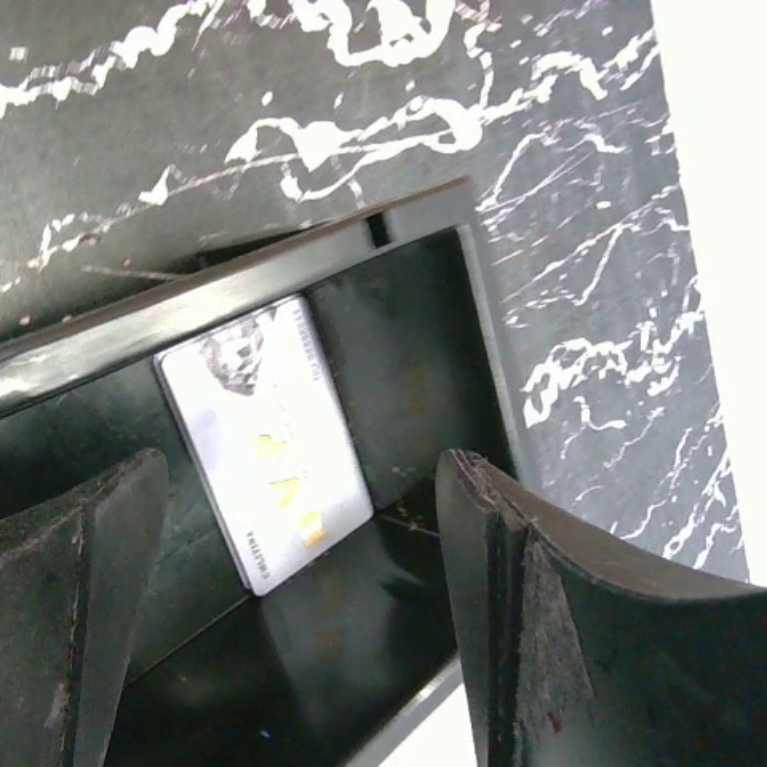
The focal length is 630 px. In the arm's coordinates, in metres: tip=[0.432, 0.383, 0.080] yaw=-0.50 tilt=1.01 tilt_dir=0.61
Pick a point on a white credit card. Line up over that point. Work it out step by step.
White credit card: pixel (250, 387)
Going straight down, the gripper lands at: (205, 441)
Error right in the picture ≈ 0.015 m
Error up in the picture ≈ 0.017 m
Picture right, in the arm's axes = (cos(yaw), sin(yaw)) = (cos(-0.50), sin(-0.50)) = (0.878, -0.479)
Picture up, in the arm's axes = (-sin(yaw), cos(yaw)) = (0.479, 0.878)
Move = error right × picture right + error up × picture up = 0.015 × (0.878, -0.479) + 0.017 × (0.479, 0.878) = (0.021, 0.008) m
Goal = tip + move = (0.432, 0.383) + (0.021, 0.008) = (0.453, 0.391) m
Distance to move = √(0.021² + 0.008²) = 0.022 m
Lined up before moving (within 0.02 m)? 0.022 ≥ 0.02, so no
